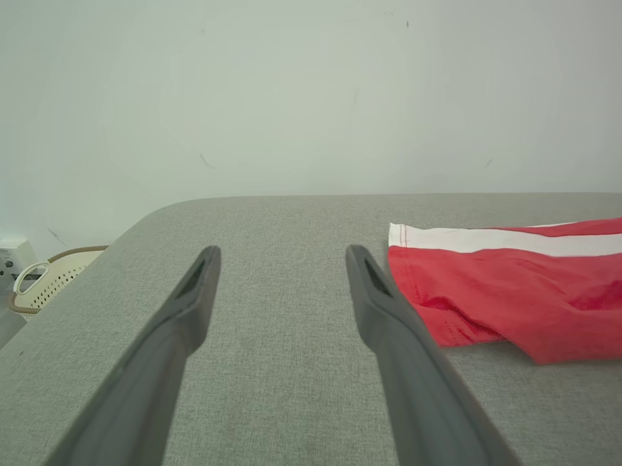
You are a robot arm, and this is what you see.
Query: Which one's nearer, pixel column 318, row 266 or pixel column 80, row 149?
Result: pixel column 318, row 266
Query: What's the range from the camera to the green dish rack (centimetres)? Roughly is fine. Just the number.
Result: Can't see any green dish rack
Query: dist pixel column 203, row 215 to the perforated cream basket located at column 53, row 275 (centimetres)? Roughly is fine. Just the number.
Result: 55
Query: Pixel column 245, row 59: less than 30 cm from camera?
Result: No
